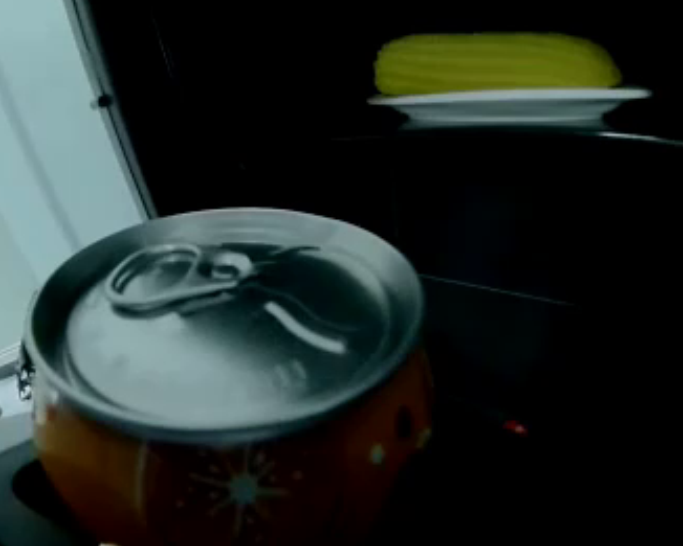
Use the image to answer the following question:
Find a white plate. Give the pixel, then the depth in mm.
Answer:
(510, 103), 153 mm

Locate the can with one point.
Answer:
(227, 390)

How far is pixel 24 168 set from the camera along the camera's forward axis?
34.8cm

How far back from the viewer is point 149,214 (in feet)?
0.566

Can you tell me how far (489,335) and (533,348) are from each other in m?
0.055

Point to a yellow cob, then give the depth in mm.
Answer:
(495, 63), 161 mm

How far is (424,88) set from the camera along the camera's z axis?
188 millimetres

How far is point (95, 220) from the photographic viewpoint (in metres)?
0.456

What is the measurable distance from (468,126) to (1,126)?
0.662 meters

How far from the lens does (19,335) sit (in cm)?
62.8

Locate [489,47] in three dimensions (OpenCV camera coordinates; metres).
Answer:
(0.095, -0.128, 0.163)

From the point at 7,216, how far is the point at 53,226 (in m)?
0.094

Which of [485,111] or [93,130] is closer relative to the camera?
[485,111]

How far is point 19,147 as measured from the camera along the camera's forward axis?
0.331 m

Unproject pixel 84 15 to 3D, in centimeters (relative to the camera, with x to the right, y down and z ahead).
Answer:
(-12.9, -14.2, 10.1)

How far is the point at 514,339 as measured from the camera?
0.388 m

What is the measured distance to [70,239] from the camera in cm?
44.2

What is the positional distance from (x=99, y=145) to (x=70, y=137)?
0.055 meters

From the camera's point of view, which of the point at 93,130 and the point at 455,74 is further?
the point at 93,130
